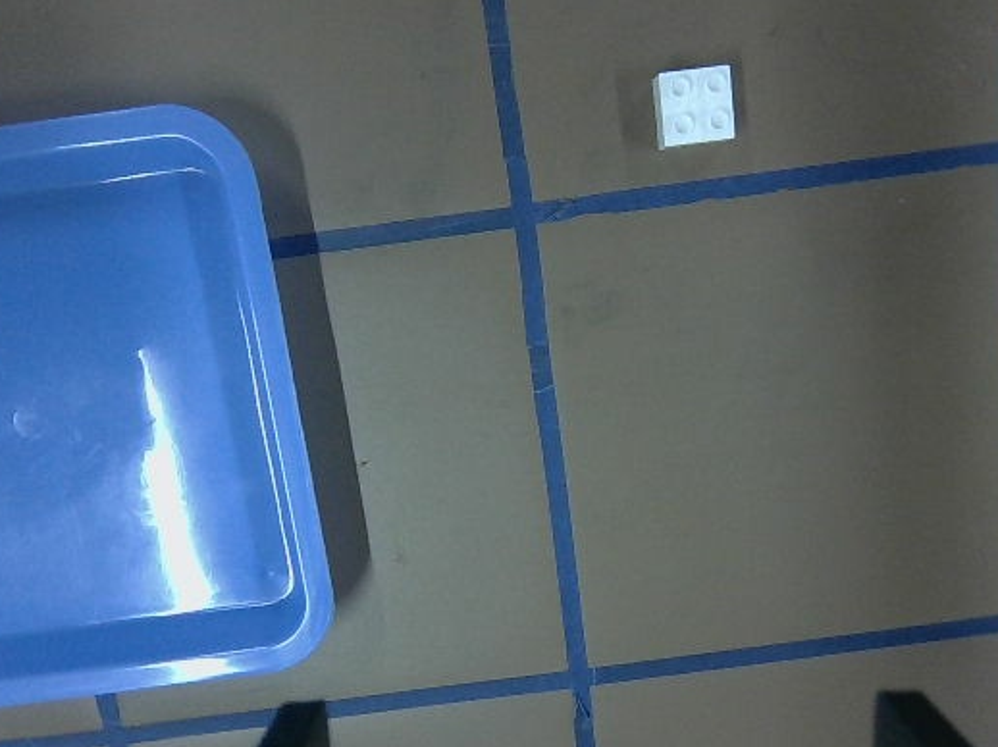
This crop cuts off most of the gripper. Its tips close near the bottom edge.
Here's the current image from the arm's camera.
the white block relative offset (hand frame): Right: 2 inches; up: 6 inches; forward: 10 inches
